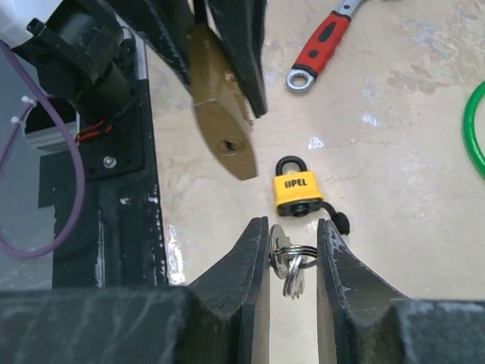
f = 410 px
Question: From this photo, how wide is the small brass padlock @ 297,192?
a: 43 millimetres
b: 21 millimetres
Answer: a

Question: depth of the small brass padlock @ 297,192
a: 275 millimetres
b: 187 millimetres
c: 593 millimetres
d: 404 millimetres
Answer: d

